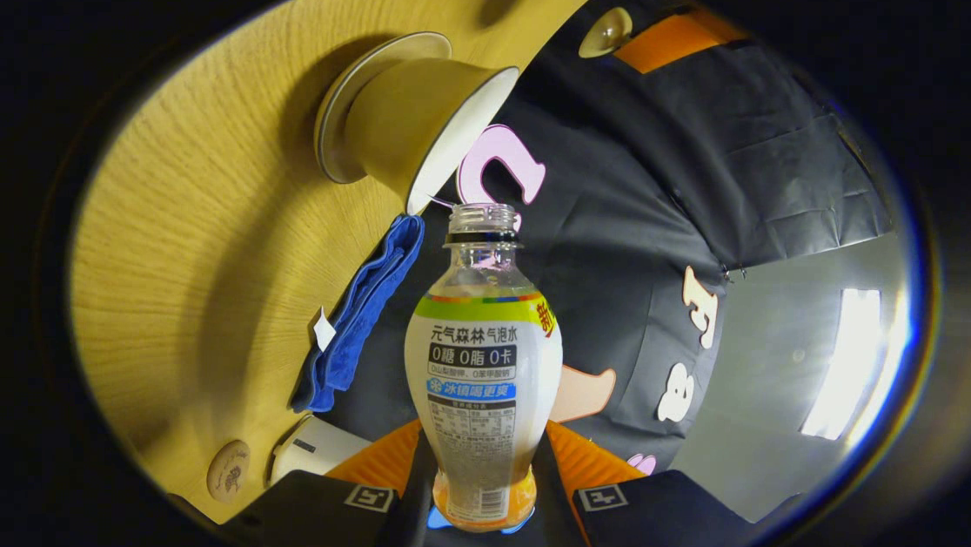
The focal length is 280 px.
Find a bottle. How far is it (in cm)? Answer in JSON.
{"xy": [485, 332], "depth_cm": 8.2}
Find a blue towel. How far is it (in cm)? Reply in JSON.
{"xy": [407, 227], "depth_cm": 38.9}
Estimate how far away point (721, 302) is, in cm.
107.0
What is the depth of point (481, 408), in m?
0.082
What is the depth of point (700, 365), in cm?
94.8
